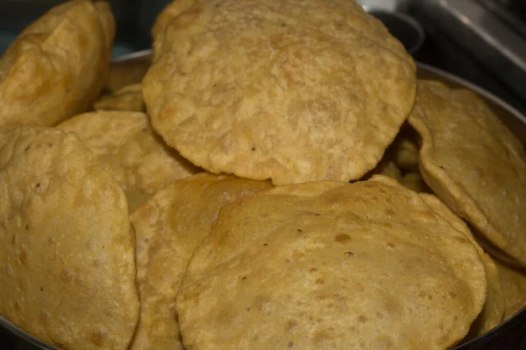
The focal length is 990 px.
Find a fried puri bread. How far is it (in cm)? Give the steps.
Pixel: (130, 152)
Edge pixels: (75, 115), (174, 180)
Apparent size = √((174 - 75)² + (180 - 115)²) = 118 px
True size ≈ 5.3 cm
Distance from the camera = focal length × true size / apparent size = 990 × 5.3 / 118 = 44.5 cm
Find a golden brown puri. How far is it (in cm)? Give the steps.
Pixel: (492, 274)
Edge pixels: (432, 195), (497, 325)
Apparent size = √((497 - 432)² + (325 - 195)²) = 145 px
True size ≈ 6.0 cm
Distance from the camera = focal length × true size / apparent size = 990 × 6.0 / 145 = 41.0 cm
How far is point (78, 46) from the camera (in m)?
0.444
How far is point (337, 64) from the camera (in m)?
0.426
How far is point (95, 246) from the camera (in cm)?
37.1
